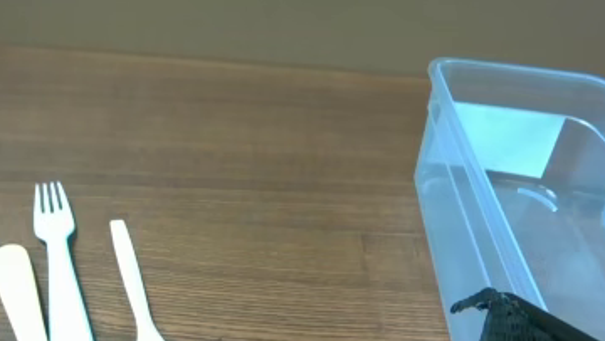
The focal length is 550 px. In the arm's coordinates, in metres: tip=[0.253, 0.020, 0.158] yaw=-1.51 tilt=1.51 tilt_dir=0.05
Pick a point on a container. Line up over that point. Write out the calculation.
Container: at (583, 217)
Spot straight below the gripper: below the image
Error right in the image ≈ 0.284 m
Error up in the image ≈ 0.254 m
Image right, in the arm's axes = (cos(yaw), sin(yaw)) = (cos(-1.51), sin(-1.51)) = (0.061, -0.998)
Image up, in the arm's axes = (-sin(yaw), cos(yaw)) = (0.998, 0.061)
Move = error right × image right + error up × image up = 0.284 × (0.061, -0.998) + 0.254 × (0.998, 0.061) = (0.271, -0.268) m
Goal = tip + move = (0.253, 0.020) + (0.271, -0.268) = (0.524, -0.248) m
Length of the move = √(0.271² + (-0.268)²) = 0.381 m
Lined up before the move (within 0.02 m)? 0.381 ≥ 0.02, so no
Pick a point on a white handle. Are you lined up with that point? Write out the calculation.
White handle: at (68, 320)
Spot straight below the gripper: below the image
Error right in the image ≈ -0.072 m
Error up in the image ≈ 0.137 m
Image right, in the arm's axes = (cos(yaw), sin(yaw)) = (cos(-1.51), sin(-1.51)) = (0.061, -0.998)
Image up, in the arm's axes = (-sin(yaw), cos(yaw)) = (0.998, 0.061)
Move = error right × image right + error up × image up = -0.072 × (0.061, -0.998) + 0.137 × (0.998, 0.061) = (0.132, 0.080) m
Goal = tip + move = (0.253, 0.020) + (0.132, 0.080) = (0.385, 0.100) m
Length of the move = √(0.132² + 0.080²) = 0.154 m
Lined up (within 0.02 m)? 0.154 ≥ 0.02, so no
